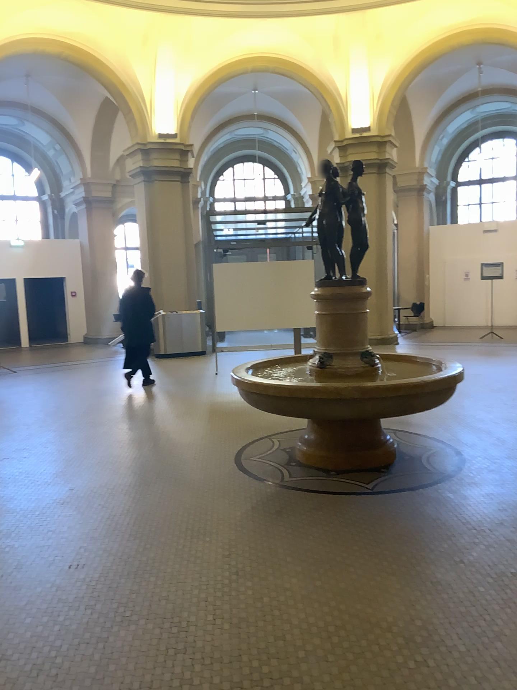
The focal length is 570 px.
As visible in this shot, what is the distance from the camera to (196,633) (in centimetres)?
253

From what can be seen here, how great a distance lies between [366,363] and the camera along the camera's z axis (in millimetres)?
4777

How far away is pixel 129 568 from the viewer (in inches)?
123

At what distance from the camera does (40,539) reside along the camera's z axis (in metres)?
3.53

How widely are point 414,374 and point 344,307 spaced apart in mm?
813

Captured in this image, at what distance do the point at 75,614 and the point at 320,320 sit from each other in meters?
3.01

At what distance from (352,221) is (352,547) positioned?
263 centimetres

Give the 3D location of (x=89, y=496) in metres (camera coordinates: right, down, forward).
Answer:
(-1.24, 1.16, 4.20)

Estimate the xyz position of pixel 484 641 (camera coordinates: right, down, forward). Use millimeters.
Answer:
(960, 1283, 2412)

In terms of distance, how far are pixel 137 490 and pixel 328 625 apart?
2.11 meters

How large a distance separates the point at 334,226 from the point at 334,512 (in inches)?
94.0

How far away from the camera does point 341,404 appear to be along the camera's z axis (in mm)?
4035

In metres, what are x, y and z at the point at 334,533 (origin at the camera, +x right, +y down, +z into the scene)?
(0.47, 1.19, 3.47)

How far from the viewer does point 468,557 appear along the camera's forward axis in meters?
3.10

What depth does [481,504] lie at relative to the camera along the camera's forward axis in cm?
379

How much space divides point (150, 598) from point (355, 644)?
3.37 ft

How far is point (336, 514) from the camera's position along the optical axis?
374 centimetres

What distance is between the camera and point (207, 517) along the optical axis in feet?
12.4
